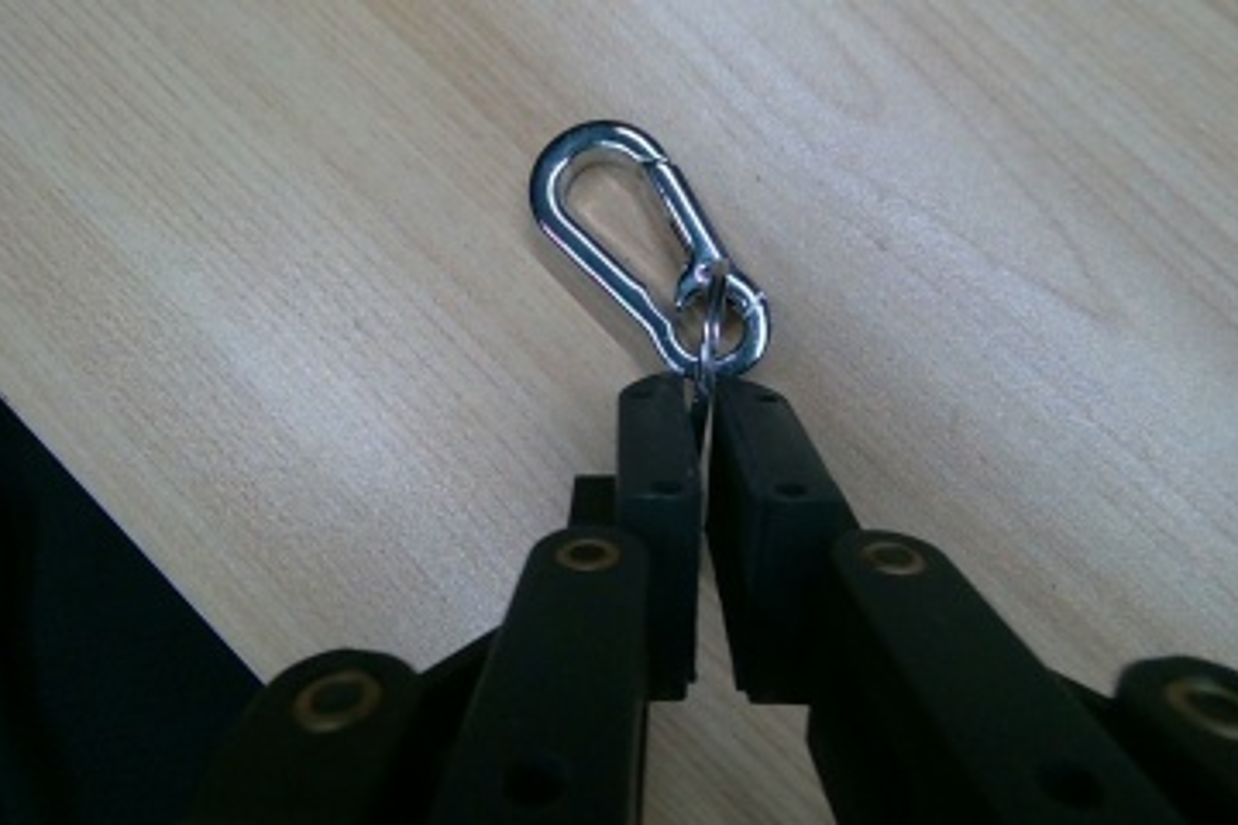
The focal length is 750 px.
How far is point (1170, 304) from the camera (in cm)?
11.5
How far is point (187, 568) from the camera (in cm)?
12.2
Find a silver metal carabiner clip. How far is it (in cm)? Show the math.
Pixel: (603, 142)
Endpoints: (610, 292), (701, 208)
Size in the image = √((701 − 610)² + (292 − 208)²) = 124 px
Physical size ≈ 1.9 cm
Distance from the camera = focal length × physical size / size in the image = 750 × 1.9 / 124 = 11.5 cm
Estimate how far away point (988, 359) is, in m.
0.116
